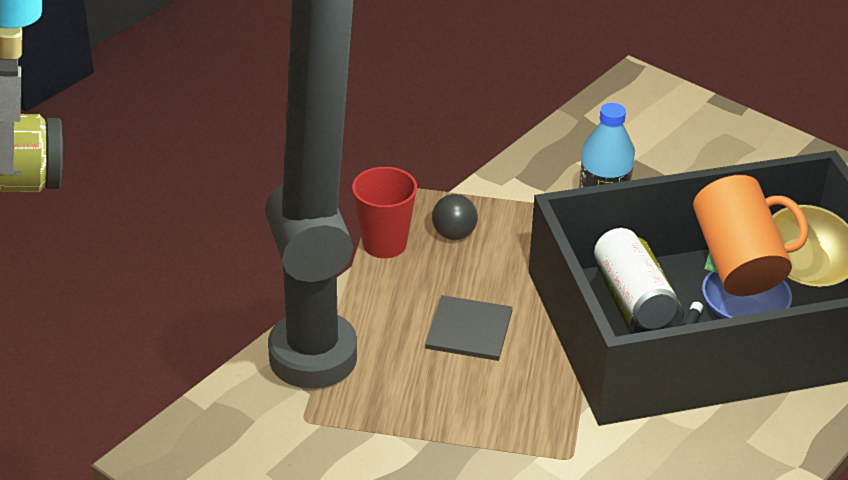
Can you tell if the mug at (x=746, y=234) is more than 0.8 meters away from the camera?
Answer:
yep
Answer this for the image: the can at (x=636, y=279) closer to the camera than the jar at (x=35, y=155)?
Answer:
nope
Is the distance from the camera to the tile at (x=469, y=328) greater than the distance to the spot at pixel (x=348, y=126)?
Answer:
nope
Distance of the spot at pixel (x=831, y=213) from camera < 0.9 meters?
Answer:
nope
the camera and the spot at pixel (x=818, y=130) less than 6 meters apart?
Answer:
yep
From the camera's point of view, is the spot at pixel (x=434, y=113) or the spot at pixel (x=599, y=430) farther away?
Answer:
spot at pixel (x=434, y=113)
